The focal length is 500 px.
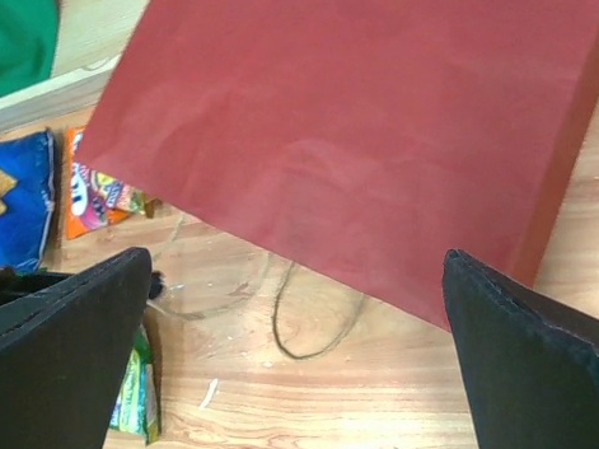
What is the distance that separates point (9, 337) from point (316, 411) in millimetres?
357

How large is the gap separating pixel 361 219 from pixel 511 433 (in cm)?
16.1

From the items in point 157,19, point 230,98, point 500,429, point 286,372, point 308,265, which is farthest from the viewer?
point 286,372

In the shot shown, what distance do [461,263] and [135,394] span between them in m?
0.420

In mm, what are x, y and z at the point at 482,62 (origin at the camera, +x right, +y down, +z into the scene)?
(94, -83, 247)

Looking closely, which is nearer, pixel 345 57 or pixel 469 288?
pixel 469 288

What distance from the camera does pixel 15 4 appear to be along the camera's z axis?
636mm

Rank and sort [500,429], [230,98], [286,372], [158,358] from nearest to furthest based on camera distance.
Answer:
[500,429]
[230,98]
[286,372]
[158,358]

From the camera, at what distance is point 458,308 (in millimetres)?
136

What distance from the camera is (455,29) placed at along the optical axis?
257 mm

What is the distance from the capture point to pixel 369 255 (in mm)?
249

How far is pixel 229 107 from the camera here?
307 mm

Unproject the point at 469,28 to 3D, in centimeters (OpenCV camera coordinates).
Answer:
(9.1, -10.4, 25.4)

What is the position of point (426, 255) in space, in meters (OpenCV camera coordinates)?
(0.062, 0.015, 0.238)

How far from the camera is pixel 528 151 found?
9.01 inches

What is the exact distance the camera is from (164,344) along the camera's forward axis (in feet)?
1.641

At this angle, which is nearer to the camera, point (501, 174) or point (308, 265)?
point (501, 174)

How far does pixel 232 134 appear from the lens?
30.1 cm

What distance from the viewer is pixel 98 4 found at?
2.031 ft

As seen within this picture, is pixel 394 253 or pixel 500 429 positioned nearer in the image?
pixel 500 429

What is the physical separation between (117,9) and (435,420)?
1.871 ft

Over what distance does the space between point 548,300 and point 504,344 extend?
1.3 centimetres

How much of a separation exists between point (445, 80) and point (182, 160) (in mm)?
166
